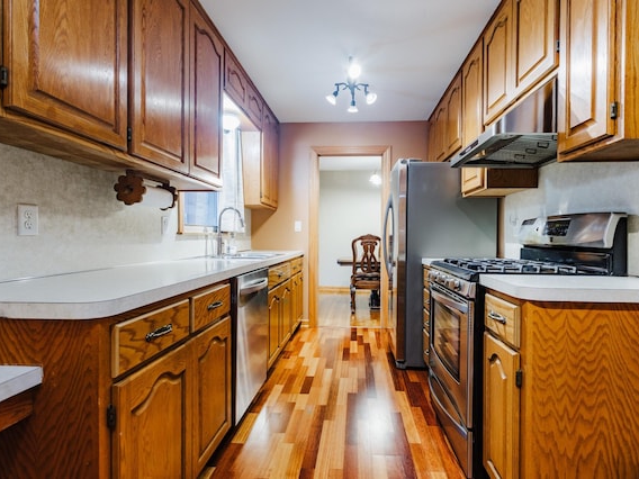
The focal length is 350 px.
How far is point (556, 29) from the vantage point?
1428 millimetres

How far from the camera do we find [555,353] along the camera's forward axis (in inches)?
43.1

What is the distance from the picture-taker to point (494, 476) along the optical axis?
1299 millimetres

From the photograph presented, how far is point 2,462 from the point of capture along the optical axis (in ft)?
2.93

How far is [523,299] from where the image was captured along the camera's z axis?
3.71ft

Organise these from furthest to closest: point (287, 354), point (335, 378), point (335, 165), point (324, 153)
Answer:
1. point (335, 165)
2. point (324, 153)
3. point (287, 354)
4. point (335, 378)

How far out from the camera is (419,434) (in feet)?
5.96

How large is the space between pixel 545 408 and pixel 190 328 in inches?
48.5

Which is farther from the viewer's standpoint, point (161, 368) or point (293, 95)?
point (293, 95)

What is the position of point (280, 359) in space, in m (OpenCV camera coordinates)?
(-0.32, 1.00, 2.95)

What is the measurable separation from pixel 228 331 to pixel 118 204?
84 cm

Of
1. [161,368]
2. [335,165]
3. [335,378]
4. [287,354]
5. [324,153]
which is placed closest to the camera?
[161,368]

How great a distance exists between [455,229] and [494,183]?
0.56m

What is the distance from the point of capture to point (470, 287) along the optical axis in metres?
1.47

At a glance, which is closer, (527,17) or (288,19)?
(527,17)

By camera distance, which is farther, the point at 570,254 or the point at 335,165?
the point at 335,165

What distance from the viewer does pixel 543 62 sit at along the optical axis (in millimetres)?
1516

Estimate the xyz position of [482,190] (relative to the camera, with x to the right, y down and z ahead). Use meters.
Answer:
(1.09, -0.33, 2.32)

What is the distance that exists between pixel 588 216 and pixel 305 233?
278 cm

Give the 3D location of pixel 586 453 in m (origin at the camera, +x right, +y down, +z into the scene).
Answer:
(0.84, 0.67, 1.08)

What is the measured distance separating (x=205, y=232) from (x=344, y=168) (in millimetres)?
3932

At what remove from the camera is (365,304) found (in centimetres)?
536

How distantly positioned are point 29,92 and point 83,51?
0.29m
